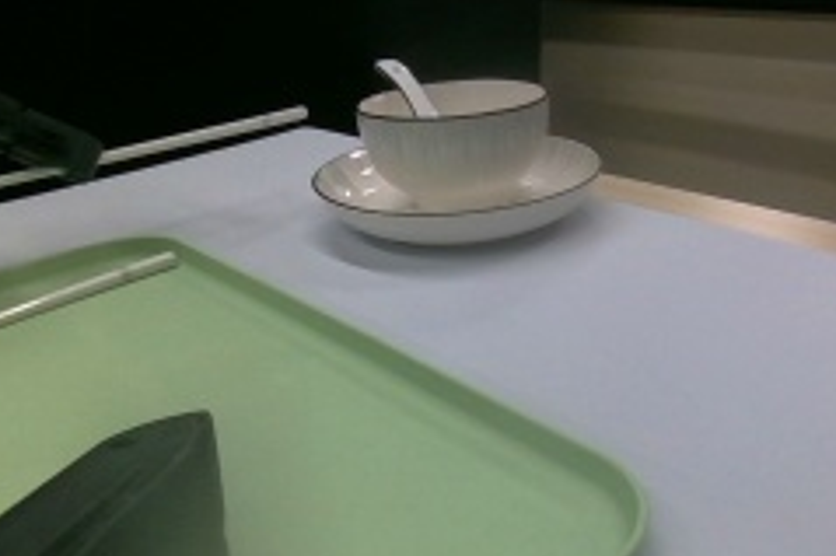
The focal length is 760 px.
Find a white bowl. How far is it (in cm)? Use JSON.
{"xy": [459, 155], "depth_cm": 42.1}
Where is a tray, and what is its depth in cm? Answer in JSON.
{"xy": [438, 526], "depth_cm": 23.8}
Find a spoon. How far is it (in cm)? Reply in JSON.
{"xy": [386, 64], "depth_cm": 49.5}
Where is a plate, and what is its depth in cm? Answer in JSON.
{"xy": [536, 211], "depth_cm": 41.8}
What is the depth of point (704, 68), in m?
1.596
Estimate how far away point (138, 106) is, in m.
0.871
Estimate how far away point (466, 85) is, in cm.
50.3
